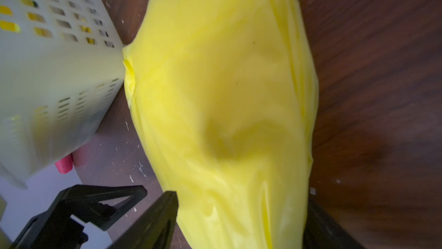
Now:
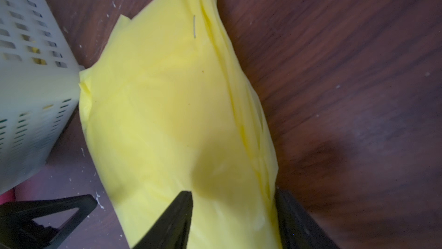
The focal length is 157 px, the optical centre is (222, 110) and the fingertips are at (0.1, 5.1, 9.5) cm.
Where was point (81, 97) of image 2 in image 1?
[126, 75]
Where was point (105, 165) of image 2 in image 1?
[149, 140]
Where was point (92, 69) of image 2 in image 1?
[132, 44]
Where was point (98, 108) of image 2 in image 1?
[138, 85]
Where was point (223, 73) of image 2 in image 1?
[284, 43]
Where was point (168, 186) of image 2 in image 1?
[212, 167]
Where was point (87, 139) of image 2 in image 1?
[132, 114]
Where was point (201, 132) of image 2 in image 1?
[252, 116]
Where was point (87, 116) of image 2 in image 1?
[131, 92]
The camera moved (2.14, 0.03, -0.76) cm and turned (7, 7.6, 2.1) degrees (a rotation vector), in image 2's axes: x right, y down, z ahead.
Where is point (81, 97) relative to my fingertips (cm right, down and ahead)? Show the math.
Same point in image 1: (126, 75)
Lens distortion: small
Corrected for the turn = (126, 75) rotated by (-7, -7.6, -2.1) degrees = (96, 96)
Shift in x = 96 - 81 = 15 px
Pixels from centre = 96 - 222 = -126 px
Depth = (focal length * move right - pixels from centre * move ahead) / shift = (157 * 2.14 - (-126) * (-0.76)) / 15 = (335.98 - 95.76) / 15 = 240.22 / 15 = 16.0 cm
Right of the camera = (x - centre x) * depth / focal length = (81 - 222) * 16.0 / 157 = -14.4 cm
Down from the camera = (y - centre y) * depth / focal length = (97 - 110) * 16.0 / 157 = -1.3 cm
Offset = (right, down, depth) - fingertips = (-14.4, -1.3, 16.0) - (0.1, 5.1, 9.5) = (-14.5, -6.4, 6.5) cm
Between the fingers? no
